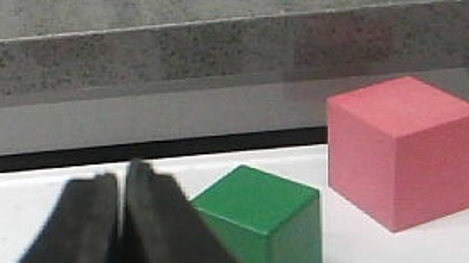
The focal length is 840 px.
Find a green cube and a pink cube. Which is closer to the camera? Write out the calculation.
Green cube: pixel (262, 214), depth ≈ 40.0 cm
Pink cube: pixel (406, 141), depth ≈ 44.5 cm
Depths: 40.0 < 44.5
Closer to the camera: green cube
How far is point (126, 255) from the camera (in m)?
0.106
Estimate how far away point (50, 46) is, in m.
0.531
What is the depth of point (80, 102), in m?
0.554
